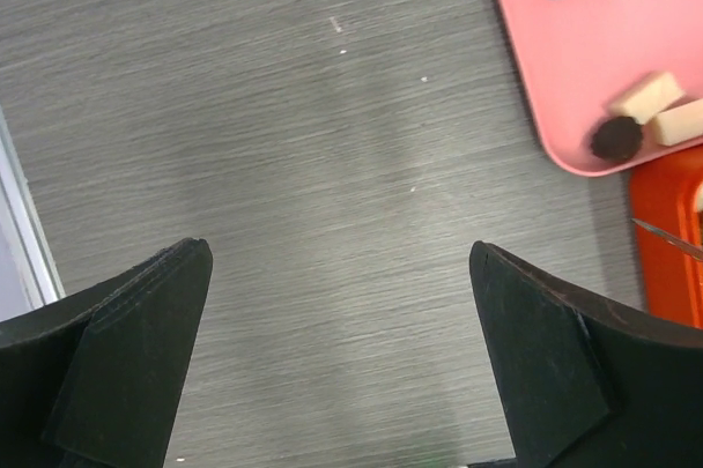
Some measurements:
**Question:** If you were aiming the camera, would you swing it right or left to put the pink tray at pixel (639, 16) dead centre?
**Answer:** Right.

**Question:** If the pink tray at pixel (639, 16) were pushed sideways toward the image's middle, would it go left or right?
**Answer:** Left.

